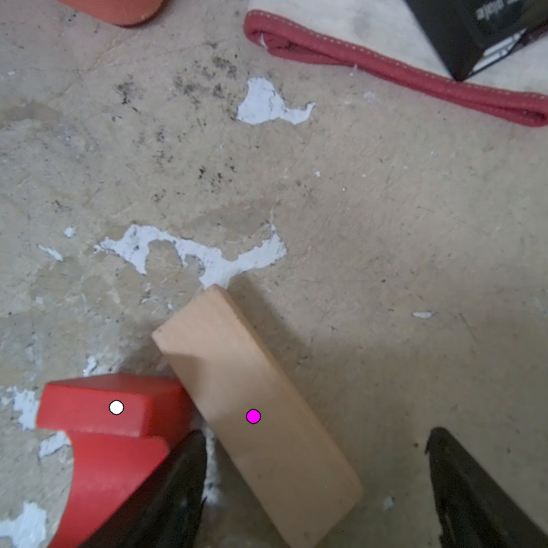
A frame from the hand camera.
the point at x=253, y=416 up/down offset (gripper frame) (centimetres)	0.8 up
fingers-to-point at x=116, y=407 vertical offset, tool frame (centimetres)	2.4 up
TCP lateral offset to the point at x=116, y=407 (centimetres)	4.9 to the left
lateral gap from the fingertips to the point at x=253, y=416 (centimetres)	1.8 to the left
